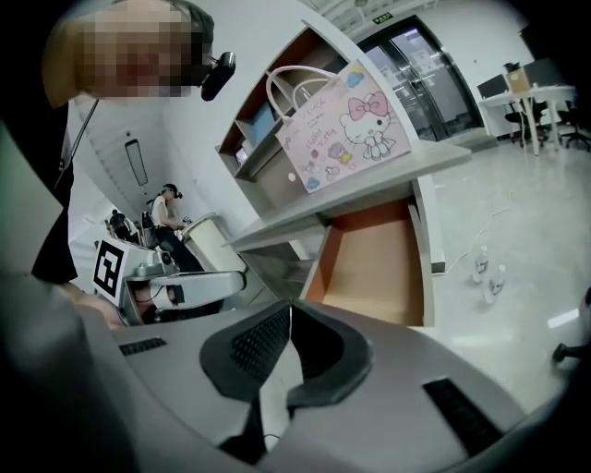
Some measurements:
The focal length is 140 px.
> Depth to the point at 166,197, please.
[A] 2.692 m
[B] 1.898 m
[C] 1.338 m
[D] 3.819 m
[C]
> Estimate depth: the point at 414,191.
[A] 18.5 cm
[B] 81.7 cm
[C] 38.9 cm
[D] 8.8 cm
[A]
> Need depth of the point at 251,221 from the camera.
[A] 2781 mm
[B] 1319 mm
[B]
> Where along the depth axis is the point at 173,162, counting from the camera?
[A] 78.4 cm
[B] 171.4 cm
[B]
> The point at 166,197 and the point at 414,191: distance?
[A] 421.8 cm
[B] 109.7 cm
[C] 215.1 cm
[C]
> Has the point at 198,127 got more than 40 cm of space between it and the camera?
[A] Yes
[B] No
[A]
